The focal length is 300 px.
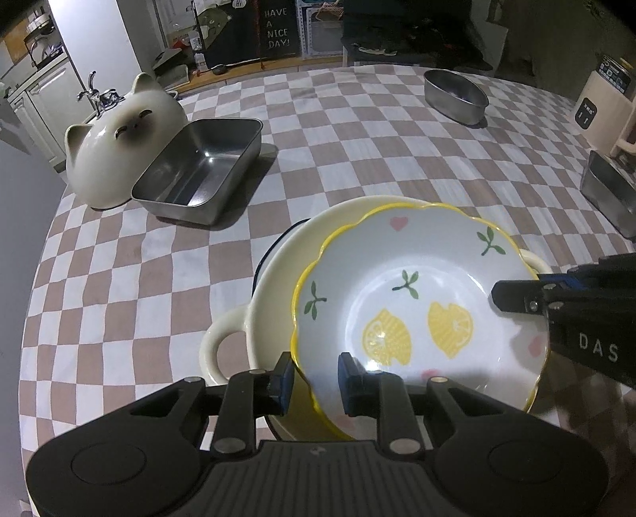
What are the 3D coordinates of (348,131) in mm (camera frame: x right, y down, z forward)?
(38, -192, 324)

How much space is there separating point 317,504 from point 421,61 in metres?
1.823

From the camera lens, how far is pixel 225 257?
24.7 centimetres

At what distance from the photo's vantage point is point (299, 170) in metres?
0.293

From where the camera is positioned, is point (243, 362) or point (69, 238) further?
point (69, 238)

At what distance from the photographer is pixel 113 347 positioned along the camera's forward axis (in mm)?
213

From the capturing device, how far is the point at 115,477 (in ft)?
0.135

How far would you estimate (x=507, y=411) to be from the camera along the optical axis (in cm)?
6.7

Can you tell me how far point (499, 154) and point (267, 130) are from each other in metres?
0.304

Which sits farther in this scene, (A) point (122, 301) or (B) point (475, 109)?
(B) point (475, 109)

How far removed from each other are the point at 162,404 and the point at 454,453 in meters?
0.081

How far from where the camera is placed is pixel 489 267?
0.570ft

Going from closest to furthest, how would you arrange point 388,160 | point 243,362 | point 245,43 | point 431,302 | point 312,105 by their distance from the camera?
1. point 431,302
2. point 243,362
3. point 388,160
4. point 312,105
5. point 245,43

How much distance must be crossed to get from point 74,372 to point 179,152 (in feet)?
0.837

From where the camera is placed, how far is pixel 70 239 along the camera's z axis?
272 millimetres

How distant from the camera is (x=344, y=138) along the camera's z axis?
12.49 inches

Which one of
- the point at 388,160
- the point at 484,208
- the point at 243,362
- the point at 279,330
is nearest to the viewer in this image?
the point at 279,330

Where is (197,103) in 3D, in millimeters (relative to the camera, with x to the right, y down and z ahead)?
(-193, -298, 381)

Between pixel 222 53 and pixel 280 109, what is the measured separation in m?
1.694

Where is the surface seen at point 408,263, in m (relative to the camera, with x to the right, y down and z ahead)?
(0.060, -0.017, 0.190)

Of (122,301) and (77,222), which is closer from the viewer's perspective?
(122,301)

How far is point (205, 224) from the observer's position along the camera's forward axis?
25.9 cm

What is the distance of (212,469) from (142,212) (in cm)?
31.0
